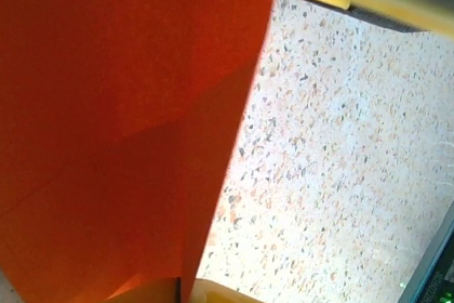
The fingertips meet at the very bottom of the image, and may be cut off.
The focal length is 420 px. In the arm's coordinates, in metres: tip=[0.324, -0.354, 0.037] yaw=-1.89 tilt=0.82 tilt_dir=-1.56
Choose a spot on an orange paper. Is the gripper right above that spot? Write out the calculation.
Orange paper: pixel (57, 56)
Spot straight below the gripper: (123, 266)
Error right in the picture ~ -0.013 m
Error up in the picture ~ 0.053 m
Picture right, in the arm's axes = (cos(yaw), sin(yaw)) = (cos(-1.89), sin(-1.89)) = (-0.314, -0.949)
Picture up, in the arm's axes = (-sin(yaw), cos(yaw)) = (0.949, -0.314)
Move = error right * picture right + error up * picture up = -0.013 * (-0.314, -0.949) + 0.053 * (0.949, -0.314) = (0.054, -0.004) m
New position = tip + move = (0.324, -0.354) + (0.054, -0.004) = (0.378, -0.358) m
Distance to move = sqrt(0.054**2 + (-0.004)**2) = 0.054 m
Lined up (within 0.02 m)? 0.054 >= 0.02, so no
